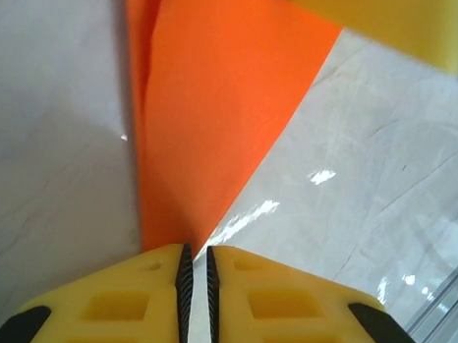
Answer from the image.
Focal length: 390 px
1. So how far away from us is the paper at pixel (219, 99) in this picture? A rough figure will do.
9 centimeters.
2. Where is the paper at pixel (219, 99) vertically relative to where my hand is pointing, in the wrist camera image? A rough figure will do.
Up by 4 centimeters.
